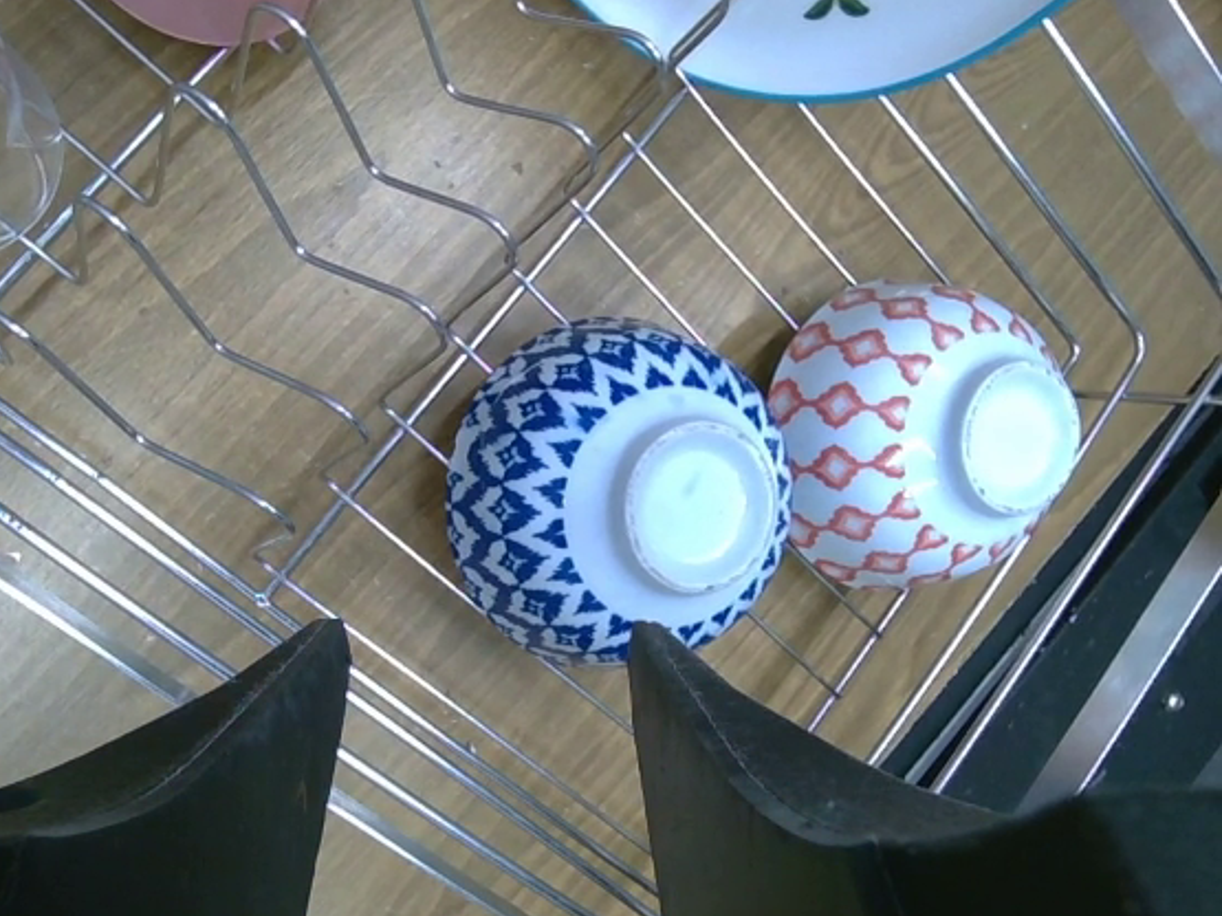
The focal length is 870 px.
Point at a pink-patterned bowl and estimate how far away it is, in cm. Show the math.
Position in the image: (921, 401)
Opposite edges: (903, 284), (951, 578)
Apparent size = sqrt((951 - 903)^2 + (578 - 284)^2) = 298 px
True size ≈ 10.2 cm
Depth = focal length * true size / apparent size = 870 * 10.2 / 298 = 29.8 cm
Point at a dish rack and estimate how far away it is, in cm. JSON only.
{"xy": [690, 208], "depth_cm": 31.9}
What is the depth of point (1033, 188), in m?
0.367
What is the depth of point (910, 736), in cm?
37.8
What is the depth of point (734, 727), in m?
0.096
